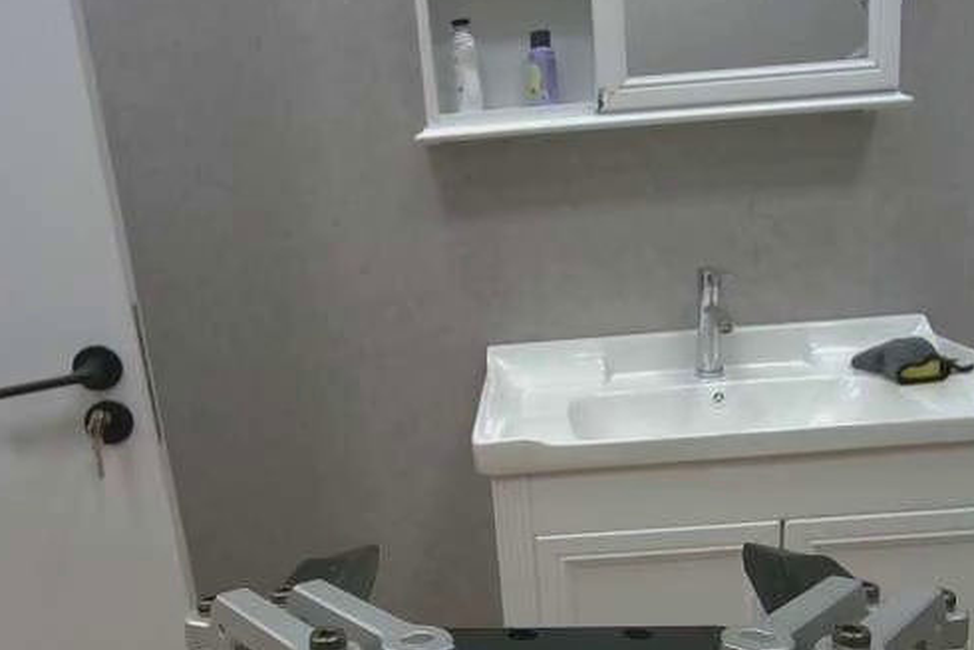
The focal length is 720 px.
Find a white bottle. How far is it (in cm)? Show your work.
Position in the image: (464, 42)
Endpoints: (460, 18), (471, 109)
Size in the image = √((471 − 460)² + (109 − 18)²) = 92 px
Physical size ≈ 14.2 cm
Depth = focal length × physical size ÷ size in the image = 720 × 14.2 ÷ 92 = 111.1 cm
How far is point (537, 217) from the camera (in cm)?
126.3
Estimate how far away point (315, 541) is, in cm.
143.5
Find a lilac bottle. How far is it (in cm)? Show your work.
Position in the image: (543, 66)
Endpoints: (542, 30), (542, 104)
Size in the image = 104 − 30 = 74 px
Physical size ≈ 11.6 cm
Depth = focal length × physical size ÷ size in the image = 720 × 11.6 ÷ 74 = 112.9 cm
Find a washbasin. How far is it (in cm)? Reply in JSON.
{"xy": [609, 400], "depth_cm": 123.0}
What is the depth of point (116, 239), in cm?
76.7
